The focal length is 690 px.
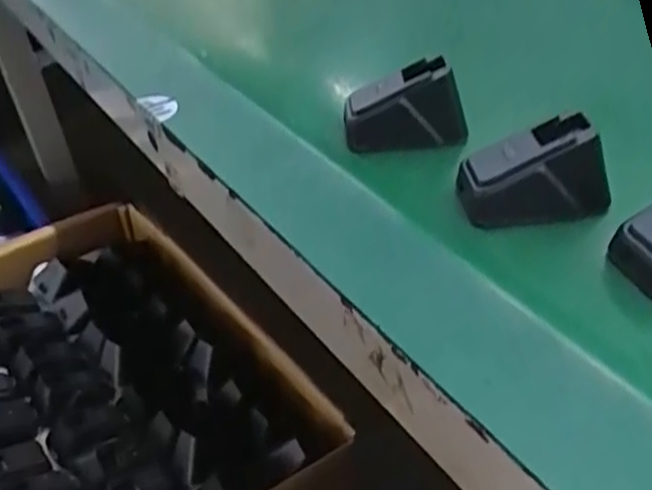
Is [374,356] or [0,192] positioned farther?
[0,192]

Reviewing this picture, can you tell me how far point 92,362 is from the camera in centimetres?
68.3

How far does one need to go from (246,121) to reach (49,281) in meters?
0.374

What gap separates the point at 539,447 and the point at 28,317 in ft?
2.014

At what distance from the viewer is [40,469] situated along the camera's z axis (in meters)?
0.617

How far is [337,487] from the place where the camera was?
1.954ft

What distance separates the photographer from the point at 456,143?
0.393 metres

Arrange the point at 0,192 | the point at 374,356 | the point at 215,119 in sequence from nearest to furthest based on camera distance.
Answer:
the point at 374,356 < the point at 215,119 < the point at 0,192

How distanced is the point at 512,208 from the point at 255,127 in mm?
185

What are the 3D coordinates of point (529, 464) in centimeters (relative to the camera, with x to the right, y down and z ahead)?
(6.8, 7.4, 23.4)

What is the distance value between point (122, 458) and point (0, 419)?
5.04 inches

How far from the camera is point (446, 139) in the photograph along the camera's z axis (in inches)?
15.41

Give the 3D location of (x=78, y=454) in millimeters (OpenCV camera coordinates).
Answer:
(-220, 186, 618)

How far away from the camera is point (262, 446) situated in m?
0.623

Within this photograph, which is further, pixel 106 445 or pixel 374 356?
pixel 106 445

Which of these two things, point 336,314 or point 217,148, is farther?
point 217,148

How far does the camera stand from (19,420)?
664 millimetres

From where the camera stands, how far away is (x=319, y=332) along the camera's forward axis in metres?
0.339

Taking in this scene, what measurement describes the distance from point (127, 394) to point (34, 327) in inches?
5.02

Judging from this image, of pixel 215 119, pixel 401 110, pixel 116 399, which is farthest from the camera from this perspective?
pixel 116 399

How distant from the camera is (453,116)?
38.3cm

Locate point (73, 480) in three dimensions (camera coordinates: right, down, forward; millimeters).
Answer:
(-225, 210, 619)

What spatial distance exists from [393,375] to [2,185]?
1057 millimetres
